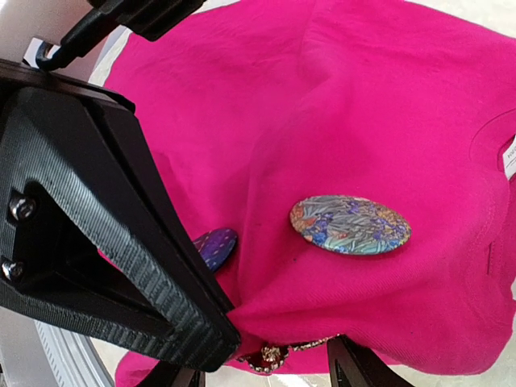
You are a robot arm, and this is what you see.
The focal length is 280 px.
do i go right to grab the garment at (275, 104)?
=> yep
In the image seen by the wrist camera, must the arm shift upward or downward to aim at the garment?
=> up
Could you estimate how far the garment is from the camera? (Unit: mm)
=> around 241 mm
